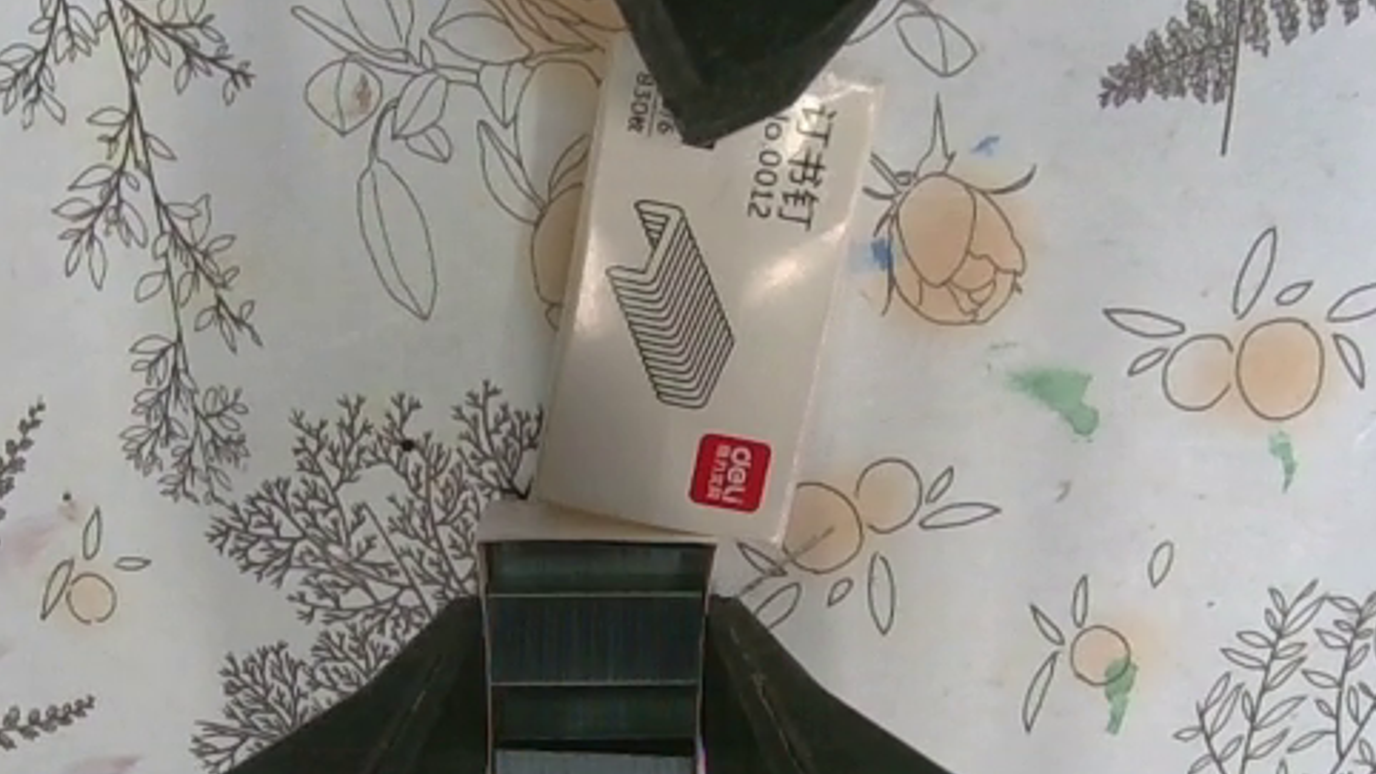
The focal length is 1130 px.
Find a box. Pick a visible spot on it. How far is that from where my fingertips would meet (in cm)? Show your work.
Where the fingertips would meet: at (595, 625), depth ≈ 14.9 cm
Box: at (703, 275), depth ≈ 12.6 cm
Forward = object depth − fingertip depth = 12.6 − 14.9 = -2.3 cm
Right of the fingertips ≈ 1.2 cm
Down from the fingertips ≈ -4.2 cm
Total distance = √(forward² + right² + down²) = √((-2.3)² + 1.2² + (-4.2)²) = 4.9 cm
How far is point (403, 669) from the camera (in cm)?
11.3
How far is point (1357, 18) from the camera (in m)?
0.131
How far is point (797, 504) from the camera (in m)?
0.148
